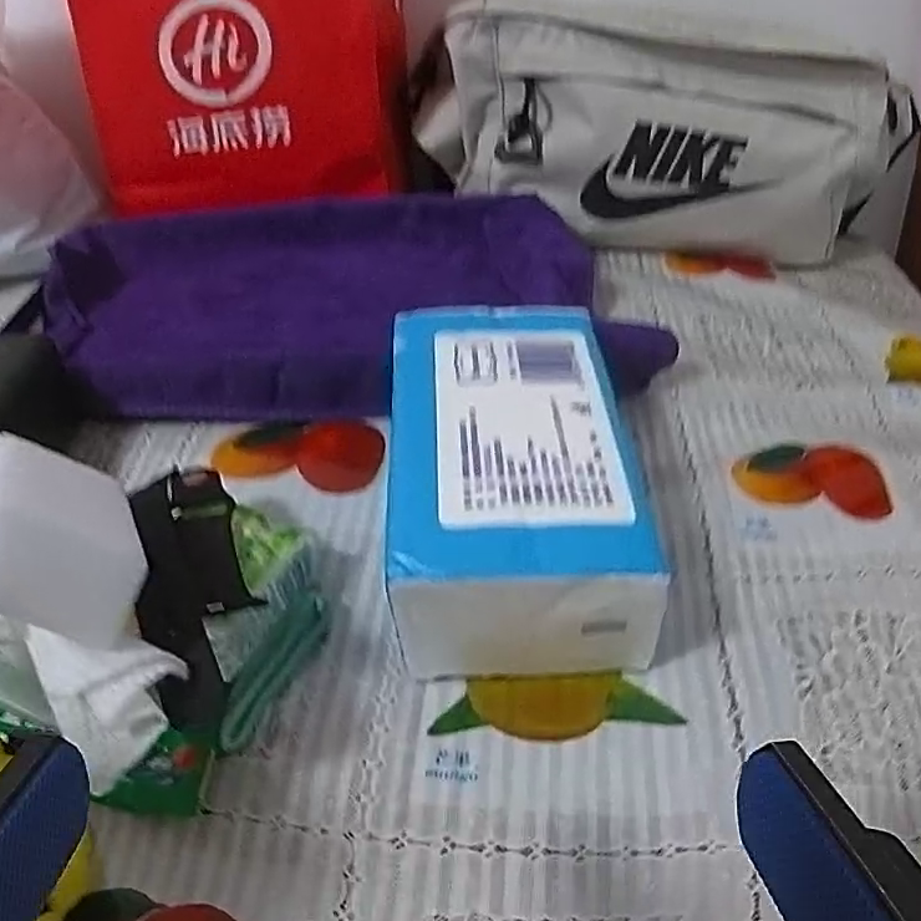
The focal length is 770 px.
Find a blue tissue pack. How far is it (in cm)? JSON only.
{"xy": [525, 560], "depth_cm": 23.2}
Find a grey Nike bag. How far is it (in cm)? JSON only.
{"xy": [650, 128], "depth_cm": 45.1}
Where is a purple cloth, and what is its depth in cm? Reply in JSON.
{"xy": [222, 314], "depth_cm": 46.4}
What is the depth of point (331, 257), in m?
0.509
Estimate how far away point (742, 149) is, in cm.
44.9
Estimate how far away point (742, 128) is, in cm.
44.3
